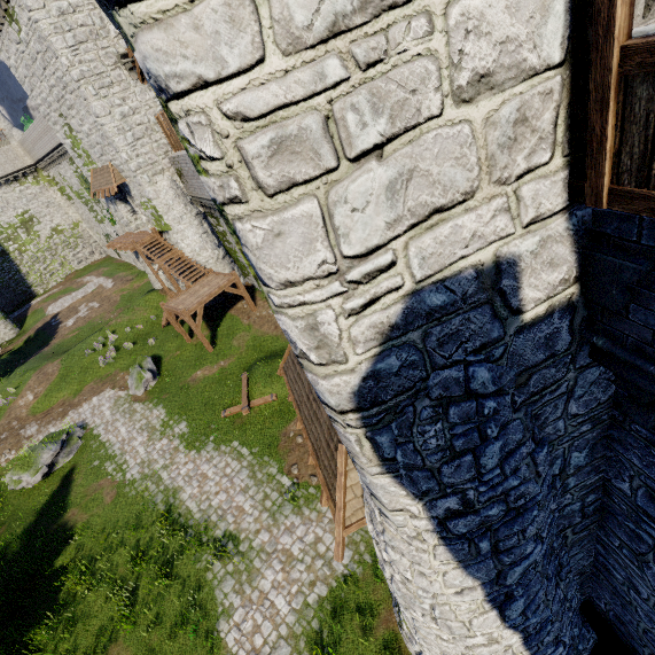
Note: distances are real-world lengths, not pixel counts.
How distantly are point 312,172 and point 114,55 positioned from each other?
26.5 m

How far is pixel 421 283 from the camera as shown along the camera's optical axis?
2.90 m

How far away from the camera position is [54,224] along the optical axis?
4818cm

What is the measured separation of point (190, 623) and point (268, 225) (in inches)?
532

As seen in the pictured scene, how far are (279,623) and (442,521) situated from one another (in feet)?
28.9

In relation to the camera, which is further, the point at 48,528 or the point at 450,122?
the point at 48,528

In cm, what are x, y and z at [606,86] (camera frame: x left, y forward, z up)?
(-173, 226, 150)

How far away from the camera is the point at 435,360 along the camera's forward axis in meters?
3.34

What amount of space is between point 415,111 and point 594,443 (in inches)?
201

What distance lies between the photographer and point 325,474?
7979mm

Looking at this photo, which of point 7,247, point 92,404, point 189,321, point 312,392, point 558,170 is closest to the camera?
point 558,170

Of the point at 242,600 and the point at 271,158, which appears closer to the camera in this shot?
the point at 271,158

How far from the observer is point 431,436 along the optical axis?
3.66 metres

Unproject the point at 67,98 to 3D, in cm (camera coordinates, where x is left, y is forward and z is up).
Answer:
(1564, 2210, 1380)

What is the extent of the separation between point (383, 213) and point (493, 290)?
132cm

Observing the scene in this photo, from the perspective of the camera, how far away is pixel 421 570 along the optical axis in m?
4.97

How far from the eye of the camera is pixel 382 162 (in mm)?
2357

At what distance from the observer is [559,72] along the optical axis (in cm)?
244

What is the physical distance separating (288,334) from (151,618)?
13543mm

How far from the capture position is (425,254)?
2.78 m

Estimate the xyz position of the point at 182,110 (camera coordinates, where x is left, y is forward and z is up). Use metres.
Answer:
(0.80, 2.04, 1.21)

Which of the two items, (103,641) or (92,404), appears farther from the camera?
(92,404)

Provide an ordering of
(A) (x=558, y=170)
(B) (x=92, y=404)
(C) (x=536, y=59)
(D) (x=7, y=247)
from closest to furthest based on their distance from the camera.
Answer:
(C) (x=536, y=59) → (A) (x=558, y=170) → (B) (x=92, y=404) → (D) (x=7, y=247)
